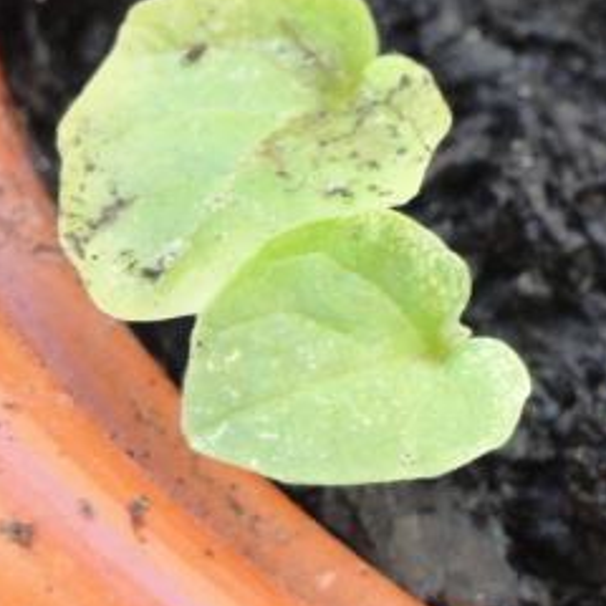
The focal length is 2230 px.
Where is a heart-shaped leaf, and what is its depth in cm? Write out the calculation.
Pixel: (231, 132)
Edges: (64, 243), (372, 46)
Size in pixels = √((372 − 64)² + (243 − 46)²) = 366 px
Physical size ≈ 3.0 cm
Distance = focal length × physical size / size in pixels = 2230 × 3.0 / 366 = 18.3 cm
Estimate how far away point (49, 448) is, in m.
0.165
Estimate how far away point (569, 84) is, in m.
0.215
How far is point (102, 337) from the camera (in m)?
0.181
